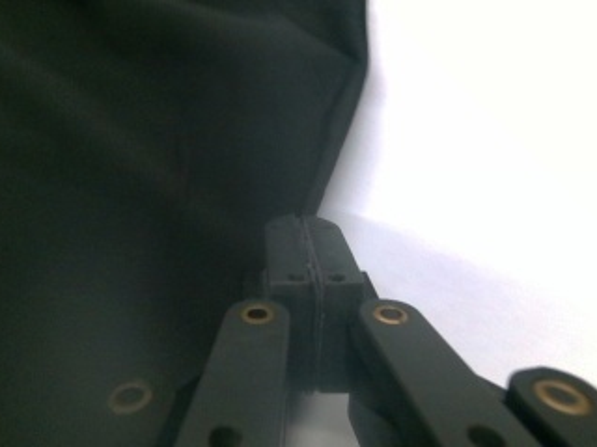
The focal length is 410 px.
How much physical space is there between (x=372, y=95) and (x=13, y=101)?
0.457 feet

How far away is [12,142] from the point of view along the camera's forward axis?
143 mm

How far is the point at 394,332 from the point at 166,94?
126 mm

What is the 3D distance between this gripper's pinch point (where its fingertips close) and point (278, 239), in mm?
20

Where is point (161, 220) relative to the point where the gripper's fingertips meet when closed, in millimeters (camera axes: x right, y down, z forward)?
(-45, -9, 20)

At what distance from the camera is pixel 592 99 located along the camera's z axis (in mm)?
149

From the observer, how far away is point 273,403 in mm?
51

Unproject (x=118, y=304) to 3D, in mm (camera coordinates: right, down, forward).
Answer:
(-55, 25, 120)

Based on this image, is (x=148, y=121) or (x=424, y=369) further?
(x=148, y=121)

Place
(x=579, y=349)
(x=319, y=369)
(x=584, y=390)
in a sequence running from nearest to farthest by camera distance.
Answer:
(x=584, y=390), (x=319, y=369), (x=579, y=349)

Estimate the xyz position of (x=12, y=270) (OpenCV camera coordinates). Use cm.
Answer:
(-9.2, 1.5, 12.1)

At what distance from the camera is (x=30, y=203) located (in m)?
0.13

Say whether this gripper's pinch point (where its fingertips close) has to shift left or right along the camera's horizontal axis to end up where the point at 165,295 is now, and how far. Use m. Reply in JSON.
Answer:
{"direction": "left", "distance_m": 0.040}

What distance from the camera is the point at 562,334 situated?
0.12m

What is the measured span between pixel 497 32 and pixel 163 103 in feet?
0.43

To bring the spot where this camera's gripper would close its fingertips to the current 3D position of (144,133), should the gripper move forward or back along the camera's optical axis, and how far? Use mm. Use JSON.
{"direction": "forward", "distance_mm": 33}

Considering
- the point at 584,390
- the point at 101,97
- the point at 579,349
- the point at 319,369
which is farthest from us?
the point at 101,97

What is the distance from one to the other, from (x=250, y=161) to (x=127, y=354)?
72 millimetres

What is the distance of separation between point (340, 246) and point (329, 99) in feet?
0.23

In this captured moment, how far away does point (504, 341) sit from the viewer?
120 millimetres

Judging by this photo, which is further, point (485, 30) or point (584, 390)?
point (485, 30)

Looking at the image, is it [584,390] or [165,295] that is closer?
[584,390]

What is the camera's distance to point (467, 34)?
0.16m

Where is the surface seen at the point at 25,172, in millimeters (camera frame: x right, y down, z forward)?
(-99, -19, 138)

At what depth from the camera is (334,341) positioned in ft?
0.26

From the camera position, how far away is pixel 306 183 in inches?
5.12

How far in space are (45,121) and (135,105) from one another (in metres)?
0.04
